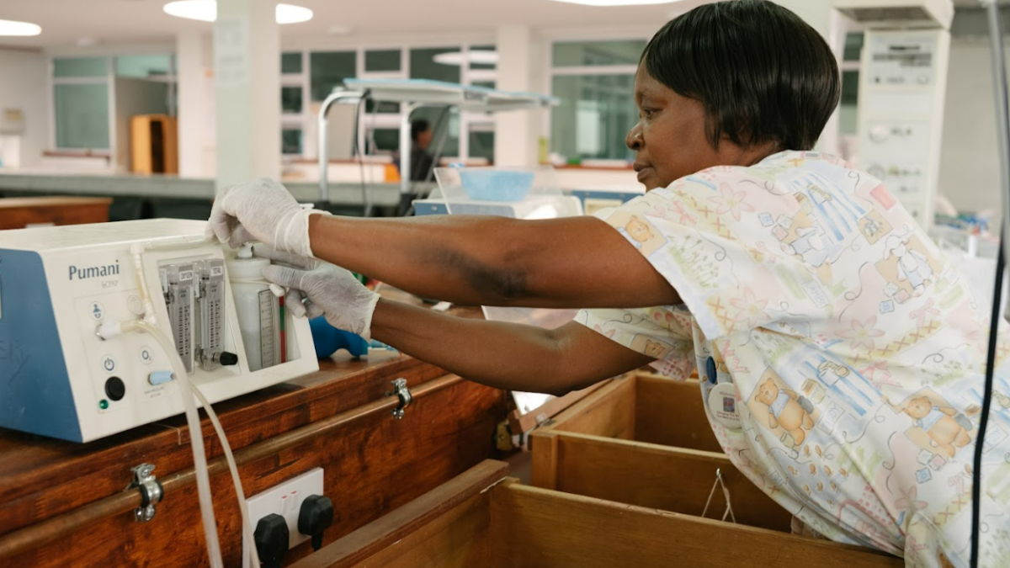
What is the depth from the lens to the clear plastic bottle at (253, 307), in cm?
101.6
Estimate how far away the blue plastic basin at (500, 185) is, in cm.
209.6
